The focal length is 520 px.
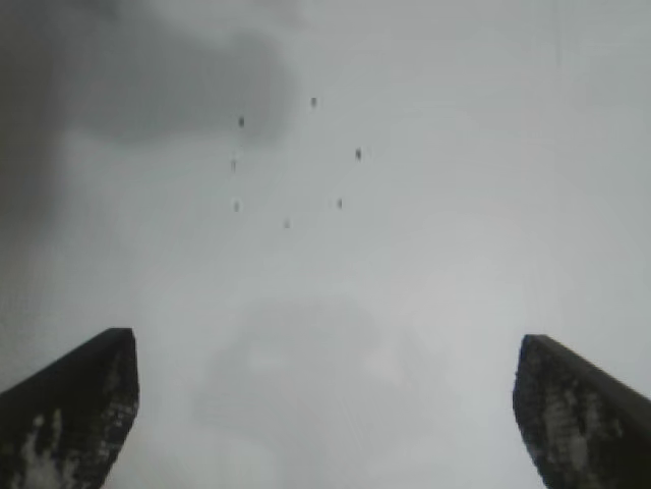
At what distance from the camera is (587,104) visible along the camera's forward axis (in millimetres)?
324

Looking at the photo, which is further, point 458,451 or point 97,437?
point 458,451

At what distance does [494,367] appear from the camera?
13.70 inches

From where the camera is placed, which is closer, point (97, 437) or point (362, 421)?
point (97, 437)

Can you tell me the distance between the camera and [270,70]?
32.4cm

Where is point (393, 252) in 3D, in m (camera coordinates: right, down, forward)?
(0.042, 0.012, 0.339)

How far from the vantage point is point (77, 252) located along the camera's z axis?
343 millimetres

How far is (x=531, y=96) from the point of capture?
324 millimetres

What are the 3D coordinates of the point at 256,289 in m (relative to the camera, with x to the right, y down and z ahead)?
(-0.048, 0.037, 0.344)

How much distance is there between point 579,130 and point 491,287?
11.1 centimetres

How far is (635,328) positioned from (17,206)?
1.336 ft

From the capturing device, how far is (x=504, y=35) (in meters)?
0.32

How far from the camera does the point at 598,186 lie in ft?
1.08

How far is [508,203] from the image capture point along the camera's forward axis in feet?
1.09

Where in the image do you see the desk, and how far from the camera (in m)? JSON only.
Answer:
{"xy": [407, 255], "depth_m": 0.339}

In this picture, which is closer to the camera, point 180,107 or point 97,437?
point 97,437

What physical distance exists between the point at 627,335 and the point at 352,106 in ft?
0.76

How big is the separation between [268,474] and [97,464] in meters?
0.29
